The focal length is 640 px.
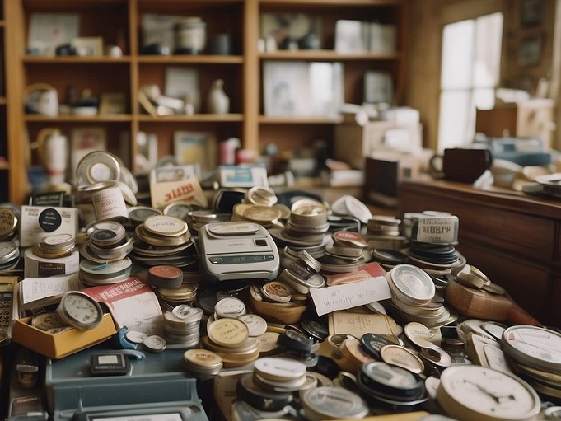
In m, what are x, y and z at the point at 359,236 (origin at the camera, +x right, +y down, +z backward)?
(0.30, 0.10, -2.53)

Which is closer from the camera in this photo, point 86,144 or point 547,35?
point 547,35

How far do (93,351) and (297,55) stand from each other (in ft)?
11.6

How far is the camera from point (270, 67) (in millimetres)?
5150

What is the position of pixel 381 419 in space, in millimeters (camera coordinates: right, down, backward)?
(235, 493, -1526)

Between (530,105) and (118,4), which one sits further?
(118,4)

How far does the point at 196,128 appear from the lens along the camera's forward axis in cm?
524

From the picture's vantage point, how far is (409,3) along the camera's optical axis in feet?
17.3

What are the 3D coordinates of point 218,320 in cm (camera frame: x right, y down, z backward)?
(-20, 36, -205)

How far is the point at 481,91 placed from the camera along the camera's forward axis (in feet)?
15.4

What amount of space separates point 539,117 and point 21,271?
114 inches

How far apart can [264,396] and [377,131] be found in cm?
336

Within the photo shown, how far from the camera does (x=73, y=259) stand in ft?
7.26

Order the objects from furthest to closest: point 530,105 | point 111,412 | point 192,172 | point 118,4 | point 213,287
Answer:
point 118,4 → point 530,105 → point 192,172 → point 213,287 → point 111,412

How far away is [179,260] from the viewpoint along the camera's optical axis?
230 centimetres

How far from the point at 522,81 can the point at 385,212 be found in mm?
1162

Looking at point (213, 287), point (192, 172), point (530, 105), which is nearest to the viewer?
point (213, 287)

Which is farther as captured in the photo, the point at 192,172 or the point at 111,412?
the point at 192,172

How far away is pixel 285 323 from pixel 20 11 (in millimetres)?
3554

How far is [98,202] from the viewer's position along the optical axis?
8.20 ft

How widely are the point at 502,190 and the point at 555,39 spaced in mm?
1513

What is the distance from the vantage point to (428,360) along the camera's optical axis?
203cm

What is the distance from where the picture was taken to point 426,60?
5164 millimetres
